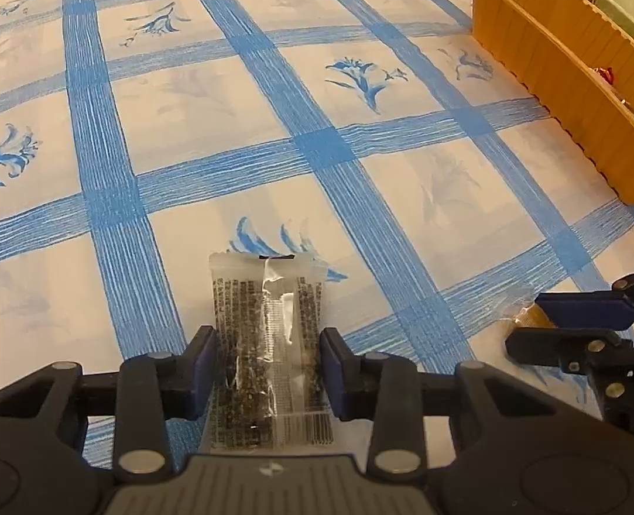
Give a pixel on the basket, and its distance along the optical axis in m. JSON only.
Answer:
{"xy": [575, 88], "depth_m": 0.277}

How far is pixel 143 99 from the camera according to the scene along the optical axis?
0.238 meters

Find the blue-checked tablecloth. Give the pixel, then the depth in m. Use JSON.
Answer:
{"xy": [164, 123], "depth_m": 0.231}

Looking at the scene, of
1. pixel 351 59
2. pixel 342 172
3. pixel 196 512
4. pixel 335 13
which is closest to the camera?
pixel 196 512

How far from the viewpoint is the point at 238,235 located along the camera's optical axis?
0.670ft

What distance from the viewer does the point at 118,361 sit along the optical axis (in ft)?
0.533

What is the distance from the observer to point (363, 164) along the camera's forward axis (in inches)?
9.55

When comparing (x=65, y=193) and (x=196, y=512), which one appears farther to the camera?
(x=65, y=193)

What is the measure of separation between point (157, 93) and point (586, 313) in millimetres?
268

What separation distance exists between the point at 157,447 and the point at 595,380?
154mm

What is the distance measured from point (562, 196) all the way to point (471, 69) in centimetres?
13.4

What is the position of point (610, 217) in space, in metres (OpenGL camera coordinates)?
(0.222, 0.026, -0.272)

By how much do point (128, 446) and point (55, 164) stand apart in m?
0.197

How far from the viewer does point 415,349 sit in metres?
0.193

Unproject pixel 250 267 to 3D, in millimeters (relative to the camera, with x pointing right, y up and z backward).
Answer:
(-25, -4, -165)

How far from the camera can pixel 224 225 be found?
0.673ft

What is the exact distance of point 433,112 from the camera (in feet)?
0.928

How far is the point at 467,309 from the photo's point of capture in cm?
20.9

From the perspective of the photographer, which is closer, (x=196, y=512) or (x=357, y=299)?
(x=196, y=512)
